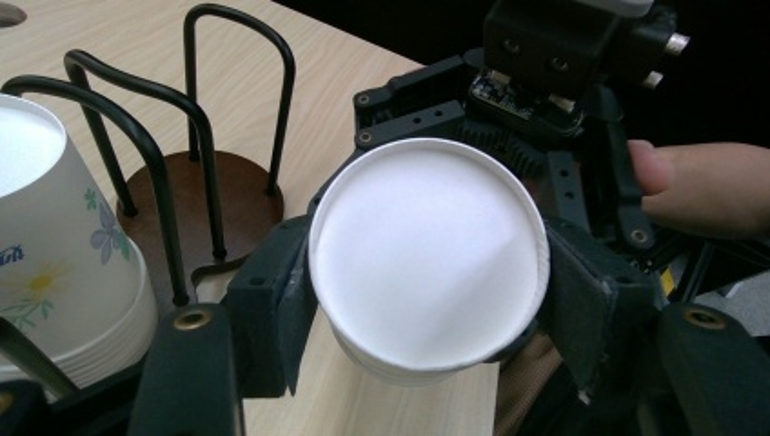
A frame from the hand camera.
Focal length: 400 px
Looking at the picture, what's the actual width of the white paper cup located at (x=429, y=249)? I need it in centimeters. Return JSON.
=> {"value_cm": 4.9}
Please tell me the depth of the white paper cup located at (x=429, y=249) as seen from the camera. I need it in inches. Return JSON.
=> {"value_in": 3.3}
